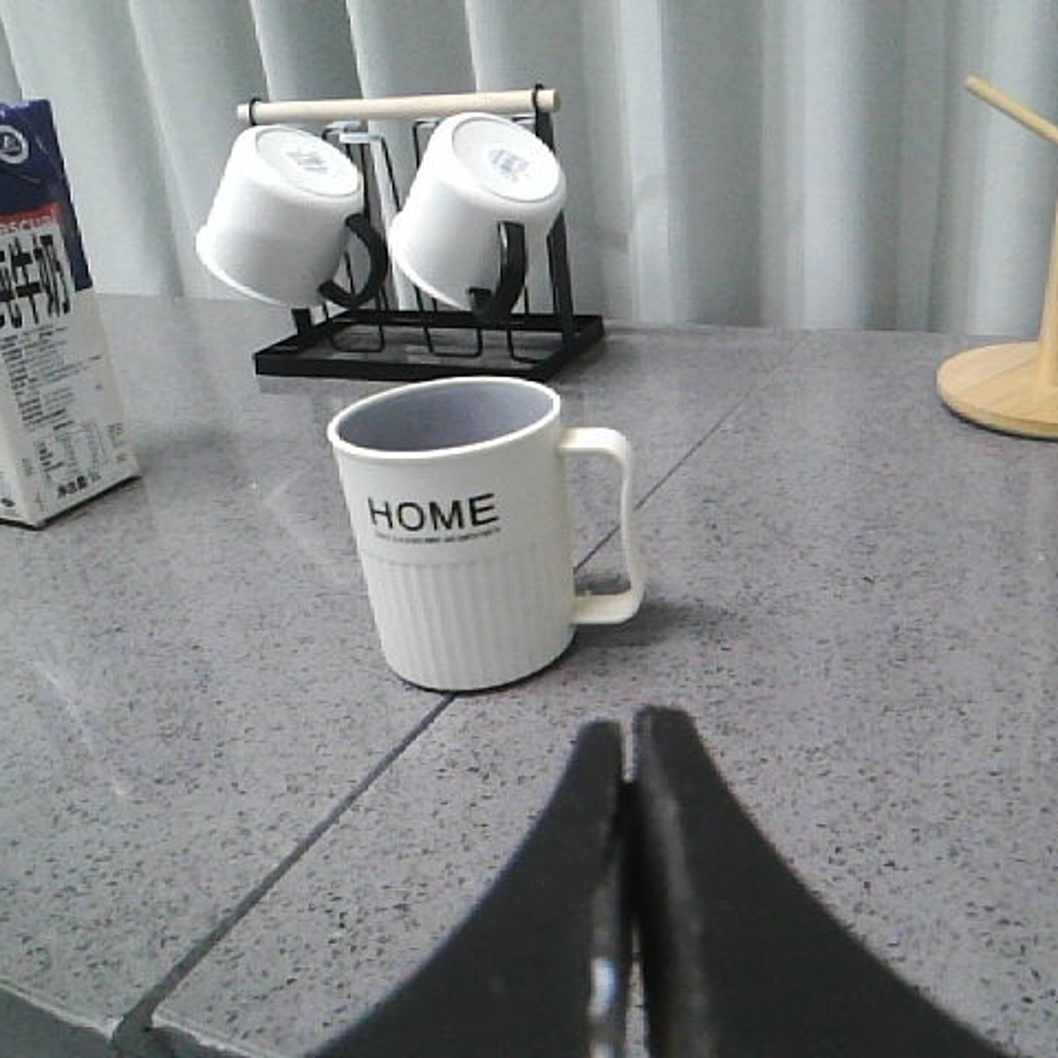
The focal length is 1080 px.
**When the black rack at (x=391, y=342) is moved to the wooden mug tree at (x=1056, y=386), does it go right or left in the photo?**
Right

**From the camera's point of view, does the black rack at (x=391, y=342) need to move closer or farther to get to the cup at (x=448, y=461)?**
Closer

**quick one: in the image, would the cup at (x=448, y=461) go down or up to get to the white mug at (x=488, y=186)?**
Up

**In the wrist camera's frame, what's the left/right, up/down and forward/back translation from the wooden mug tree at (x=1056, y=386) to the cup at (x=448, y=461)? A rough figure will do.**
30 centimetres left; 5 centimetres down; 25 centimetres back

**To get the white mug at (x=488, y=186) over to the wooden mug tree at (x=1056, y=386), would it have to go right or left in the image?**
Right

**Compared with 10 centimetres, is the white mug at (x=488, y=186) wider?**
No

